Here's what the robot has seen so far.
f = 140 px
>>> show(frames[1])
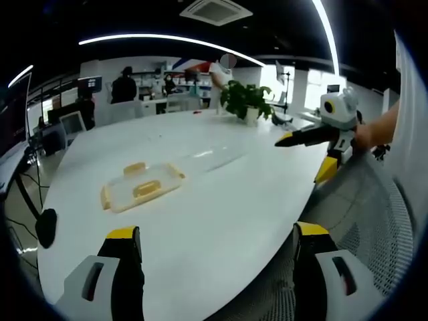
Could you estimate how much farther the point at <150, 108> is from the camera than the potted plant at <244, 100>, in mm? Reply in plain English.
by 1820 mm
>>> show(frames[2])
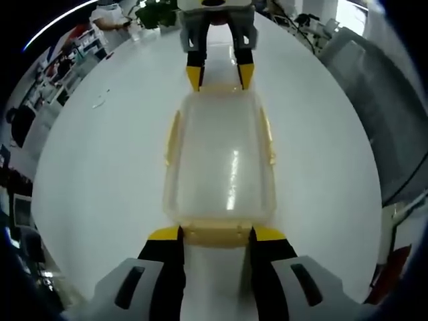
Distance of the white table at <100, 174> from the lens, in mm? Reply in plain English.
Its depth is about 164 mm.
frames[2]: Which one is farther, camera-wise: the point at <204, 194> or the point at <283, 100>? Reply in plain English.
The point at <283, 100> is deeper.
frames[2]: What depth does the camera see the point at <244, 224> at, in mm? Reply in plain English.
Depth: 115 mm.
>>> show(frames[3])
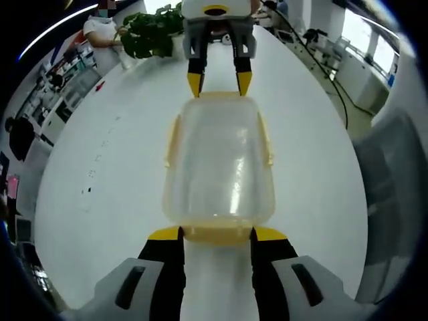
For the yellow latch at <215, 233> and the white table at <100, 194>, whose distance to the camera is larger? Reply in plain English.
The white table is further away.
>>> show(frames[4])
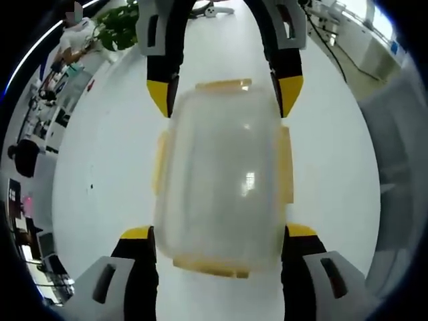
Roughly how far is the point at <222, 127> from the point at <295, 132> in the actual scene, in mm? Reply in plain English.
Just about 103 mm.
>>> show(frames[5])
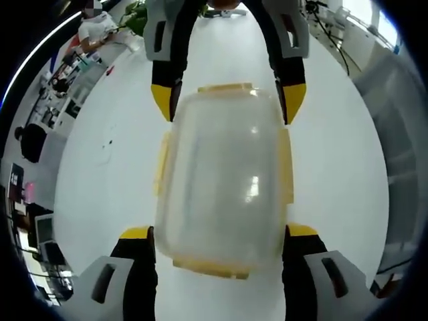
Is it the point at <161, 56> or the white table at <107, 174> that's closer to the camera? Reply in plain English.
The point at <161, 56> is nearer the lens.
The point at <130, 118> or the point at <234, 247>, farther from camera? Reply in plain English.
The point at <130, 118>, by depth.
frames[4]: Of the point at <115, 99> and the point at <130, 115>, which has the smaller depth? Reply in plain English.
Should be the point at <130, 115>.
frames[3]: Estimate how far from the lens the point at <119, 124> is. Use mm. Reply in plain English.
Maybe 295 mm.
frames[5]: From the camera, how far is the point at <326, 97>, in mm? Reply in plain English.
Maybe 182 mm.
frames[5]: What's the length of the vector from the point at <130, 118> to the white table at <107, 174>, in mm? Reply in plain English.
Best guess: 136 mm.
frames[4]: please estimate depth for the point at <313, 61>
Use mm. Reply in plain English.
Somewhere near 202 mm.
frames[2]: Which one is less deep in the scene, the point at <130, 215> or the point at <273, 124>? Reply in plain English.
the point at <130, 215>
